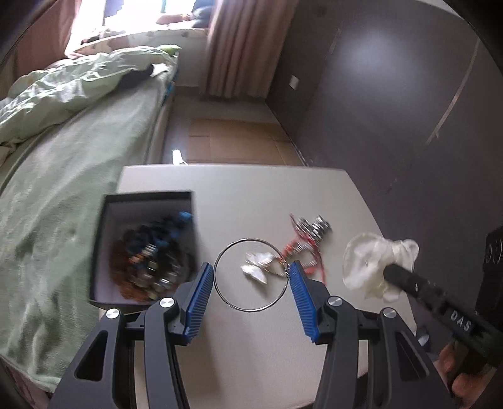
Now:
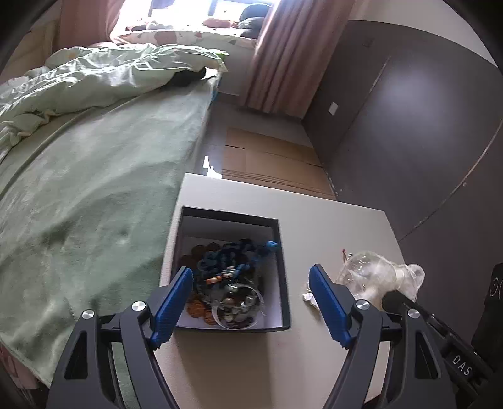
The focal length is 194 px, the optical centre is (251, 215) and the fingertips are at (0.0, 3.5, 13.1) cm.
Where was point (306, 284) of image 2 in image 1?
[245, 256]
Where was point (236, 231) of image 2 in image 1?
[163, 209]
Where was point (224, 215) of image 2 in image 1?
[144, 196]
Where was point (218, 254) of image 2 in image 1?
[141, 234]
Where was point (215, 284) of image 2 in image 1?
[140, 264]
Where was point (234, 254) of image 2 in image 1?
[156, 232]
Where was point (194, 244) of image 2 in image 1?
[126, 229]
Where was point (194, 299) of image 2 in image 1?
[123, 280]
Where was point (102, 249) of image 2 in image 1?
[58, 250]
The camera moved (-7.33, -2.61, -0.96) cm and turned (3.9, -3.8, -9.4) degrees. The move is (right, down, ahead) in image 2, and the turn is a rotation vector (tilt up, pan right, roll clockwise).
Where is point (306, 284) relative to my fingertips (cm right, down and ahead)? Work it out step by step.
In image 1: (245, 256)
Lens distortion: too large to triangulate
Depth ≈ 23.9 cm
Right of the camera ≈ 7.4 cm
Down from the camera ≈ 9.2 cm
Offset = (right, down, depth) - fingertips = (7.4, 9.2, 23.9) - (0.0, 3.5, 13.1) = (7.4, 5.7, 10.8) cm
Between the fingers? no
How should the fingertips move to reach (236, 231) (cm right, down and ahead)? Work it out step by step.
In image 1: (163, 209)
Lens distortion: too large to triangulate
Depth ≈ 21.6 cm
Right of the camera = (x - centre x) * depth / focal length = (236 - 251) * 21.6 / 194 = -1.7 cm
Down from the camera = (y - centre y) * depth / focal length = (231 - 215) * 21.6 / 194 = 1.8 cm
Offset = (right, down, depth) - fingertips = (-1.7, 1.8, 21.6) - (0.0, 3.5, 13.1) = (-1.7, -1.7, 8.5) cm
Between the fingers? no
